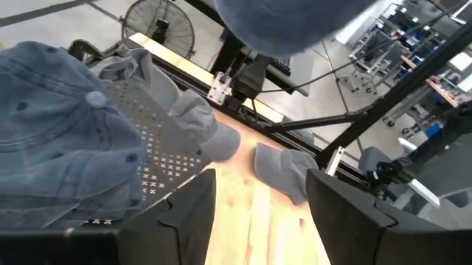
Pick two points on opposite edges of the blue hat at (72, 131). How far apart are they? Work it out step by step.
True size ≈ 15.9 cm
Opposite edges: (72, 57), (72, 218)
Size in pixels = 218 - 57 = 161 px
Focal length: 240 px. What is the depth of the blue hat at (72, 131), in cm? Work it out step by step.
Depth = focal length · true size / size in pixels = 240 · 15.9 / 161 = 23.7 cm
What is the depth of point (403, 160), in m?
0.804
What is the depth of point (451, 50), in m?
0.558
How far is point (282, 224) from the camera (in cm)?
57.4
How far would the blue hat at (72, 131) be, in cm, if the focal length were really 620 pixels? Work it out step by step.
Depth = focal length · true size / size in pixels = 620 · 15.9 / 161 = 61.2 cm
